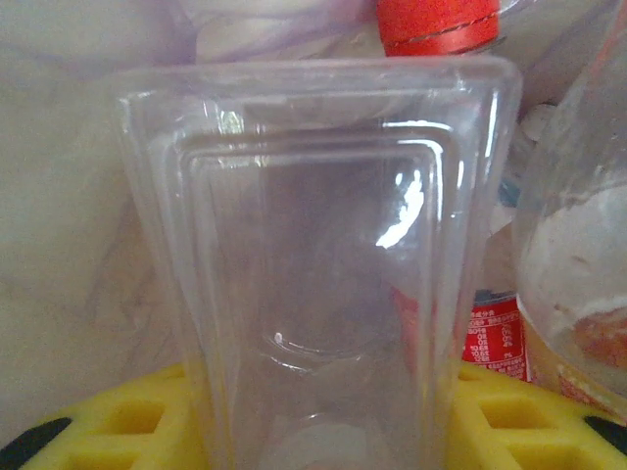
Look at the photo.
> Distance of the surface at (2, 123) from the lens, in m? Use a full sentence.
The depth of the surface at (2, 123) is 0.324 meters.
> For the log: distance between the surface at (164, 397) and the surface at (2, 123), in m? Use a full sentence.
The estimated distance from the surface at (2, 123) to the surface at (164, 397) is 0.372 meters.
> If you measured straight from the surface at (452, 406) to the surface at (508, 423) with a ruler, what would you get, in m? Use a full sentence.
Taking depth into account, the surface at (452, 406) and the surface at (508, 423) are 0.009 meters apart.
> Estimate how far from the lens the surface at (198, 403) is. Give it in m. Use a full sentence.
The distance between the lens and the surface at (198, 403) is 0.068 meters.
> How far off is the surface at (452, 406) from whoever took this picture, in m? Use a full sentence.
The distance between the lens and the surface at (452, 406) is 0.068 meters.
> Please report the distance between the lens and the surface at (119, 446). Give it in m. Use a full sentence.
The estimated depth of the surface at (119, 446) from the camera is 0.055 meters.
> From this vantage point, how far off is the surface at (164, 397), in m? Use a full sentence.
The surface at (164, 397) lies at roughly 0.070 meters from the camera.
